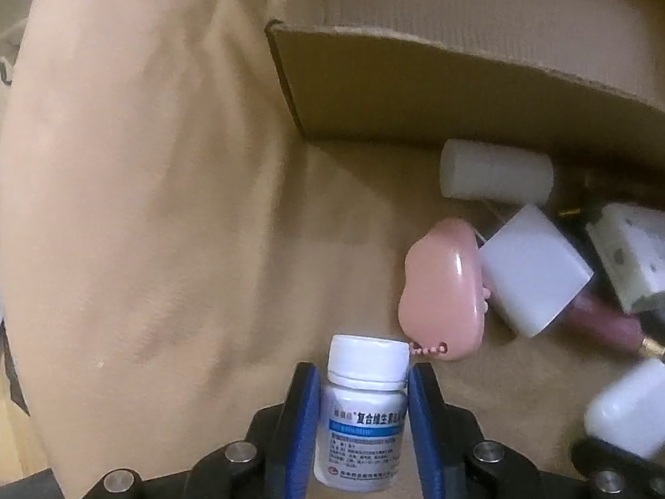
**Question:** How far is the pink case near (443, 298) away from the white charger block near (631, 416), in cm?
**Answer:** 9.2

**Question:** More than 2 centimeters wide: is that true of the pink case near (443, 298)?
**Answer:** yes

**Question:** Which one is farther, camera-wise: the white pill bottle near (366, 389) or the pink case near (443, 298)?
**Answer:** pink case

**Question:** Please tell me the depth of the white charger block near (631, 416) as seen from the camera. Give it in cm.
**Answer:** 12.8

